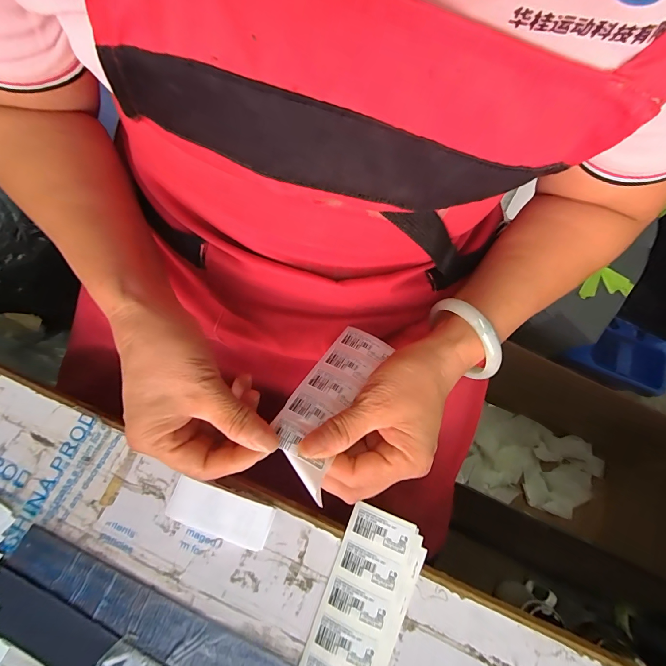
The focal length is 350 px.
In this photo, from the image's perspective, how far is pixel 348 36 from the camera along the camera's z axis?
0.149m

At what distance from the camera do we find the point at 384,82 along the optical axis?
0.534ft

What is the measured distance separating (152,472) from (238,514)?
85mm

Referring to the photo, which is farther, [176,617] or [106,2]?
[176,617]

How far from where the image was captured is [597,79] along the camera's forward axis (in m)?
0.156

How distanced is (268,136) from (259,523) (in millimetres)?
260

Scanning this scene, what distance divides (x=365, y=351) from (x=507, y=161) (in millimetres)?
163

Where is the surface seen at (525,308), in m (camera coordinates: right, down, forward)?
(0.152, -0.019, 0.273)

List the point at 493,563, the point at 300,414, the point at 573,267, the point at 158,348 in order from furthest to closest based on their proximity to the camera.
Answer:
the point at 493,563
the point at 573,267
the point at 300,414
the point at 158,348

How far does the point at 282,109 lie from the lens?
169 millimetres

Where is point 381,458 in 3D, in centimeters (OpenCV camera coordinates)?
(3.1, 8.1, 22.2)

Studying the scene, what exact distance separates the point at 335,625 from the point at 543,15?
371 millimetres

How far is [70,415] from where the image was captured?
296mm

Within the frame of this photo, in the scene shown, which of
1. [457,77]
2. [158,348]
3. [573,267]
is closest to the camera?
[457,77]

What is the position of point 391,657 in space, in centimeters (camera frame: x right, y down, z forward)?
(4.3, 23.7, 25.2)

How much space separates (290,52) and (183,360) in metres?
0.168

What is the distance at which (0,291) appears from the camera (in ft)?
2.160

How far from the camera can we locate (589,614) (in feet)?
2.242

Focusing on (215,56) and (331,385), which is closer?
(215,56)

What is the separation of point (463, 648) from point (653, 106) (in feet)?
1.173

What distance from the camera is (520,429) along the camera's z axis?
3.282 ft

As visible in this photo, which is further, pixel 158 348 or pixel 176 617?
pixel 176 617

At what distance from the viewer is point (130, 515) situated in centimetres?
27.7
